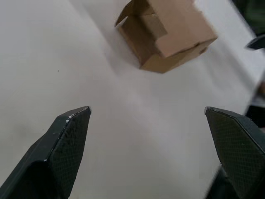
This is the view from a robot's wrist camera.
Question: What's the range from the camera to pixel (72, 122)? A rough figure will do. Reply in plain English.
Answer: The camera's distance to pixel (72, 122) comes out to 0.07 metres.

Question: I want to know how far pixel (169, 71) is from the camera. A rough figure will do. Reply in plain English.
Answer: Pixel (169, 71) appears at a camera distance of 0.25 metres.

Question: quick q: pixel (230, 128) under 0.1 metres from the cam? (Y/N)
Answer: Y

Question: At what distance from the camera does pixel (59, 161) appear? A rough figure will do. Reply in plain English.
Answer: The range from the camera to pixel (59, 161) is 0.06 metres.

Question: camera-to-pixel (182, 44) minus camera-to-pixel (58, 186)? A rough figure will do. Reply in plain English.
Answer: The depth of pixel (182, 44) minus the depth of pixel (58, 186) comes out to 0.12 metres.

